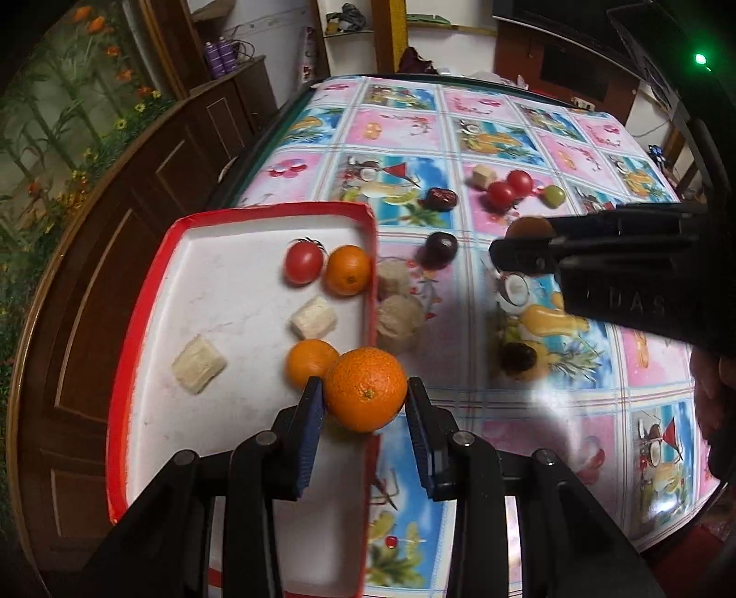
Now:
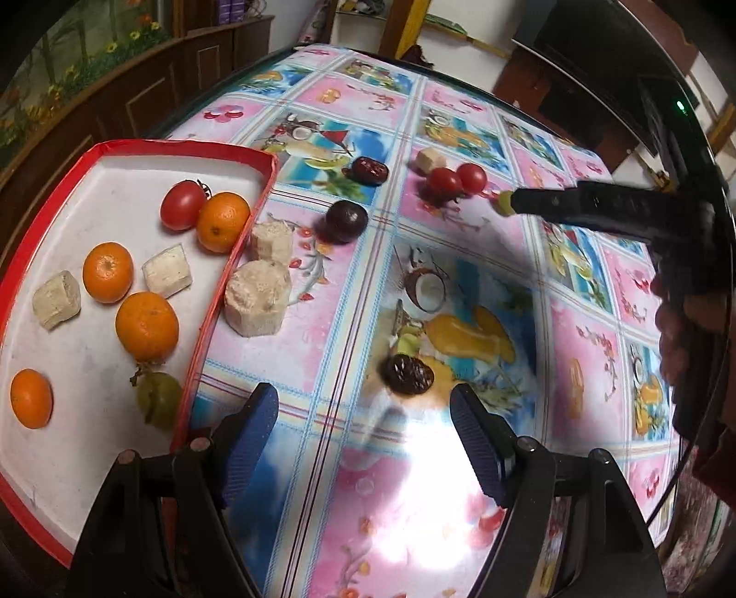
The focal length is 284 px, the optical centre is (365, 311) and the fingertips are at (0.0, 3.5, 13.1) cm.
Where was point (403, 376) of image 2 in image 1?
[516, 359]
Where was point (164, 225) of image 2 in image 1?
[290, 281]
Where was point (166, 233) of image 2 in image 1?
[290, 287]
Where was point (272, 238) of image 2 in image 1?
[395, 275]
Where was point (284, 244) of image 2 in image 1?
[404, 279]
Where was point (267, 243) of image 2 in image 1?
[394, 281]
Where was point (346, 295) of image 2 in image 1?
[458, 307]
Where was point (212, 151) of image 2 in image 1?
[306, 209]
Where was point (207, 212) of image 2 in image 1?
[335, 265]
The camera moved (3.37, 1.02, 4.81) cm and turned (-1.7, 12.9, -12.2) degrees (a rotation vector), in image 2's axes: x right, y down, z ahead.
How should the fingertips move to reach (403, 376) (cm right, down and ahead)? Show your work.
In image 1: (516, 359)
Lens distortion: too large to triangulate
Estimated depth ~ 14.1 cm
Right of the camera = (x - centre x) * depth / focal length = (403 - 365) * 14.1 / 284 = 1.9 cm
Down from the camera = (y - centre y) * depth / focal length = (376 - 311) * 14.1 / 284 = 3.2 cm
Offset = (right, down, depth) - fingertips = (1.9, 3.2, 14.1) - (0.0, 3.5, 13.1) = (1.9, -0.3, 1.0) cm
Between the fingers? maybe
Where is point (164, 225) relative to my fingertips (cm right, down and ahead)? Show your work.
In image 1: (290, 281)
Lens distortion: too large to triangulate
Estimated depth ~ 15.0 cm
Right of the camera ~ -13.6 cm
Down from the camera ~ -5.8 cm
Offset = (right, down, depth) - fingertips = (-13.6, -5.8, 15.0) - (0.0, 3.5, 13.1) = (-13.6, -9.3, 1.9) cm
Between the fingers? no
